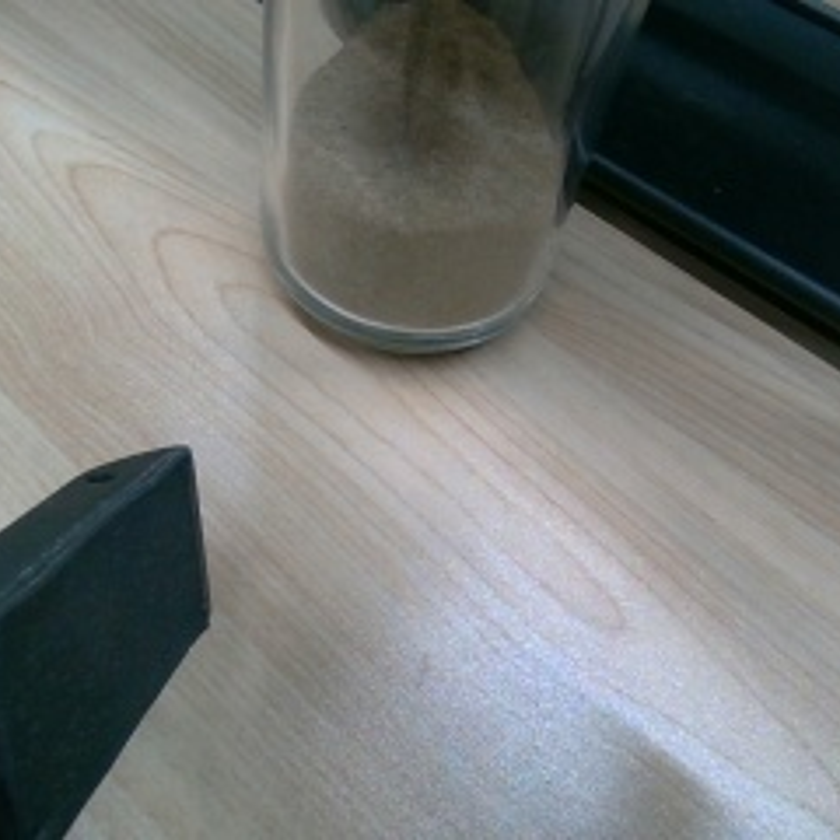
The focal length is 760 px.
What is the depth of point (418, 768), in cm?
10.5
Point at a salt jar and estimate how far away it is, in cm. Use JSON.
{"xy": [435, 96], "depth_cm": 11.3}
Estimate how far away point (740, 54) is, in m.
0.276
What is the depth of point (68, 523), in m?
0.063
